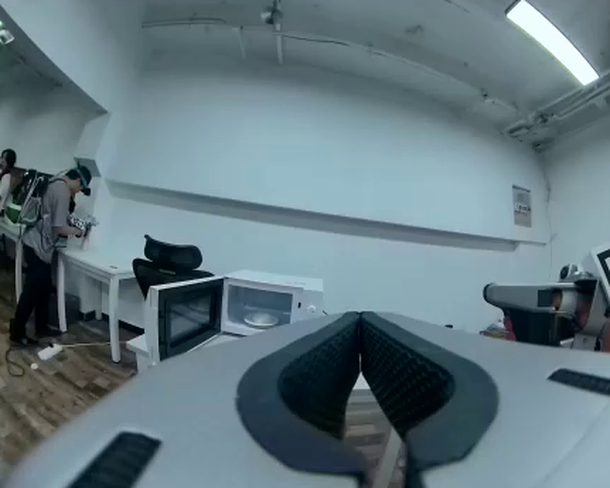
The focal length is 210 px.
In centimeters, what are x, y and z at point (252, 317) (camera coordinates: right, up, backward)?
(-24.0, -33.1, -97.9)

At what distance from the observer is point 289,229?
201.2 cm

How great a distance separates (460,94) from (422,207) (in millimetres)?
1506

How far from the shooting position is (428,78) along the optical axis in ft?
5.30

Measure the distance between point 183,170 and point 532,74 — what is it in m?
3.83

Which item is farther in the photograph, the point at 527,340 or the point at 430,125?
the point at 430,125

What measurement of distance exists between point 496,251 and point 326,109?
260.9cm

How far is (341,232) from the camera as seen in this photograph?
6.608ft

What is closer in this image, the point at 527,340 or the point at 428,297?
the point at 527,340

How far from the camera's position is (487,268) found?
197.7 centimetres

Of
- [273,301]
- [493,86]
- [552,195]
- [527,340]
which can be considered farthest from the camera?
[552,195]

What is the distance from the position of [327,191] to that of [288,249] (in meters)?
0.64

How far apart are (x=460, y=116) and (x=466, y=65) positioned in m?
0.64

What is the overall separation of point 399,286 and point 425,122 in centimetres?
183.5

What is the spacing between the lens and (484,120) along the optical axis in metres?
1.84

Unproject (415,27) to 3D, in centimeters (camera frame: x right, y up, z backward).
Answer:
(92.1, 201.1, -118.6)

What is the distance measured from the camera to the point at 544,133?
1.53 metres

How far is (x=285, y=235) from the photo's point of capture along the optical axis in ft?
6.60

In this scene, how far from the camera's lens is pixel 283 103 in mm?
1870

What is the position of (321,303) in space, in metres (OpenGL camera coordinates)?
(0.062, -0.236, -0.849)

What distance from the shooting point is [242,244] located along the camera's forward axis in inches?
79.10

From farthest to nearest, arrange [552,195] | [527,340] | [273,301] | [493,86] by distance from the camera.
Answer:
[552,195] > [493,86] > [273,301] > [527,340]

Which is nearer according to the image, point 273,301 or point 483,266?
point 273,301
